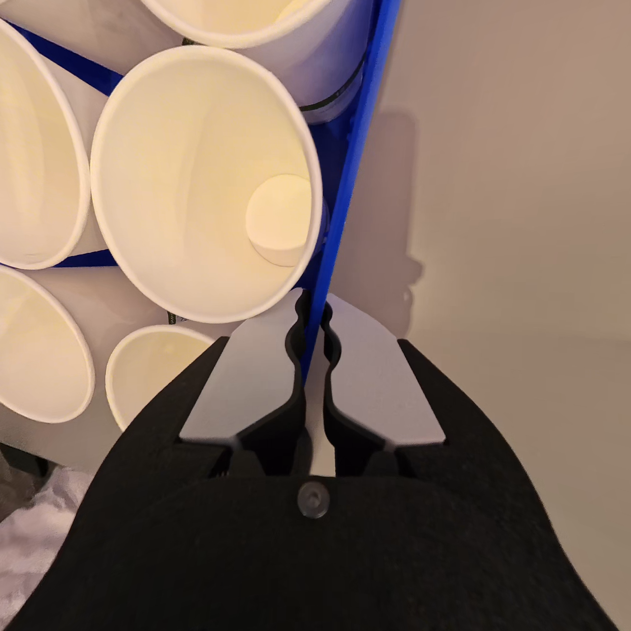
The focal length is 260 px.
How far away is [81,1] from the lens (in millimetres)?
102

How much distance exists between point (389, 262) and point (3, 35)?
201 millimetres

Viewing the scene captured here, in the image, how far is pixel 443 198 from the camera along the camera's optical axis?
177 mm

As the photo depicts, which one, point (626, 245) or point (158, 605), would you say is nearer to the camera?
point (158, 605)

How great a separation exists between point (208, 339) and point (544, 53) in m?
0.235

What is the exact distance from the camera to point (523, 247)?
0.578 ft

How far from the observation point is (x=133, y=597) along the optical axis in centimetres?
3.8

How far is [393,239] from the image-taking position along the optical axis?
0.190 metres

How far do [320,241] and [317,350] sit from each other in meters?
0.107

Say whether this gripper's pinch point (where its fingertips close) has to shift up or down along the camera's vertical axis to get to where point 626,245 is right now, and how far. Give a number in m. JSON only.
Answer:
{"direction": "up", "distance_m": 0.034}

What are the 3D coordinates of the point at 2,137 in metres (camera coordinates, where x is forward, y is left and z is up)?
(0.123, 0.145, 0.083)

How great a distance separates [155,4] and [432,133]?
15.3 centimetres

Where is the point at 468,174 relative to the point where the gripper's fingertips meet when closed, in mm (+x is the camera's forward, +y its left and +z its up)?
(27, -98, 80)

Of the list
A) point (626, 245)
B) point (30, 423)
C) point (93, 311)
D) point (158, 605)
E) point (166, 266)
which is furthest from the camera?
point (30, 423)

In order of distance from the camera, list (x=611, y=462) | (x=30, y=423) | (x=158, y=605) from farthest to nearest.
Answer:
(x=30, y=423) → (x=611, y=462) → (x=158, y=605)

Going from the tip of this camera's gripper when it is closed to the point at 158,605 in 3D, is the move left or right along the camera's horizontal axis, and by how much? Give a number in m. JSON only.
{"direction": "left", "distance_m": 0.022}

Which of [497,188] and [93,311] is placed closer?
[93,311]

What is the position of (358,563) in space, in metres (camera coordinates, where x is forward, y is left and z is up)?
(0.041, -0.007, -0.039)

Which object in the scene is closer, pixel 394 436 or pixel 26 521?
pixel 394 436

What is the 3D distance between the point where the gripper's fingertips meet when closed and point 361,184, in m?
0.096

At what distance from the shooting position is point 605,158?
15.4 centimetres

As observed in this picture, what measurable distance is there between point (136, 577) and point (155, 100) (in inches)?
4.98

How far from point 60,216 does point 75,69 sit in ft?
0.360

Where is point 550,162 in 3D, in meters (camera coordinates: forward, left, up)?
(0.160, -0.142, 0.092)

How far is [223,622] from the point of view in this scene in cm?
3.6

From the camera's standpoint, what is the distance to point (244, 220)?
0.166 metres

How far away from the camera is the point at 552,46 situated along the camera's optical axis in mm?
145
